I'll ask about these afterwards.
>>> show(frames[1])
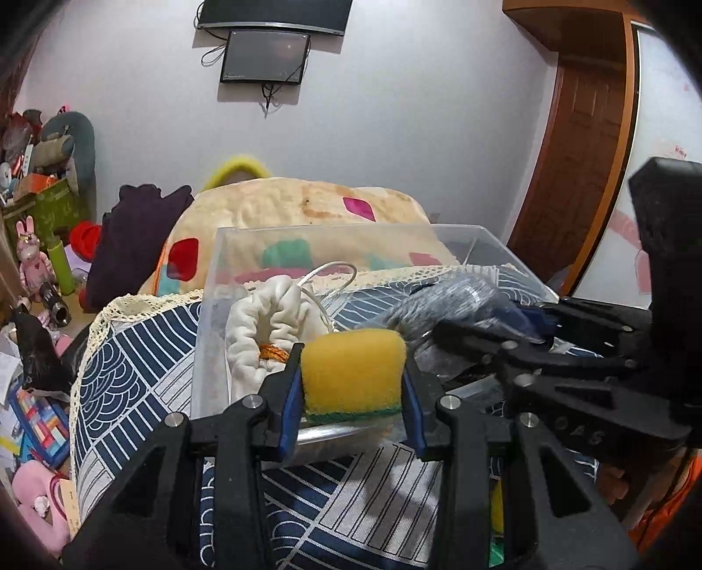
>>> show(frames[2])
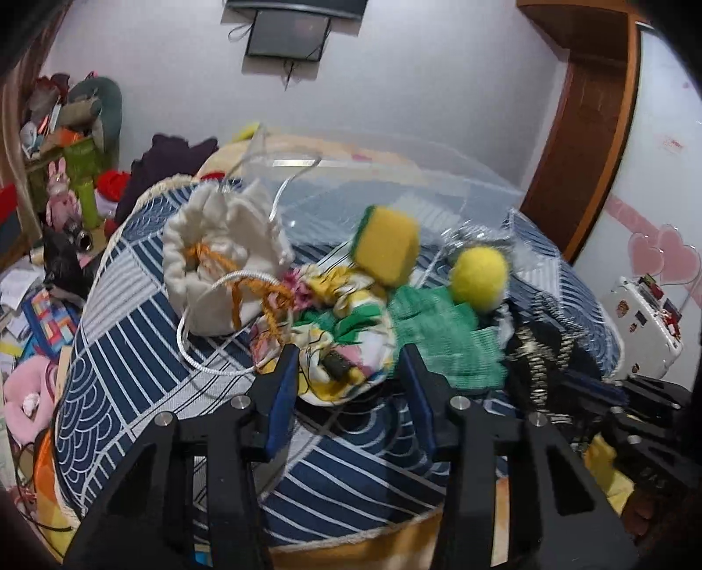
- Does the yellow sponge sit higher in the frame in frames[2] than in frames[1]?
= yes
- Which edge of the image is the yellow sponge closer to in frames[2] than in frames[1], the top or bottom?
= top
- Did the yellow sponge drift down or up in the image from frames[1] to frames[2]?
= up
